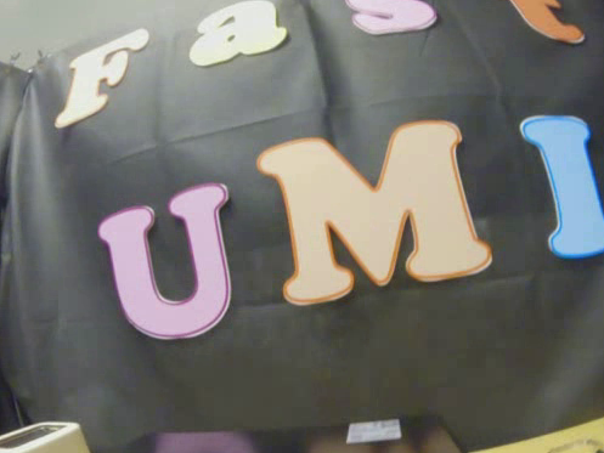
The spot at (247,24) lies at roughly 81.1 centimeters from the camera.
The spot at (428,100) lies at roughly 68.5 centimeters from the camera.
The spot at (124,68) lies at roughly 86.8 centimeters from the camera.
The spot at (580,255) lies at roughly 58.1 centimeters from the camera.
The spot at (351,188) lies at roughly 67.1 centimeters from the camera.
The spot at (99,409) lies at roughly 69.7 centimeters from the camera.
